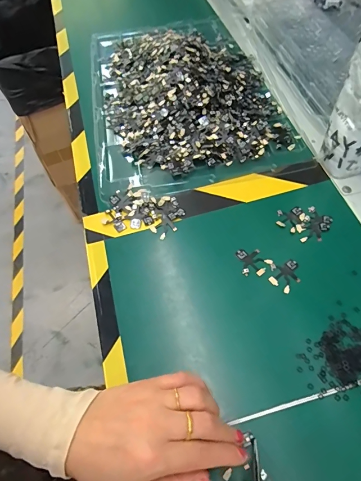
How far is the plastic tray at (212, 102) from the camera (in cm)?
48.5
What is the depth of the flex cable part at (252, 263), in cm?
35.0
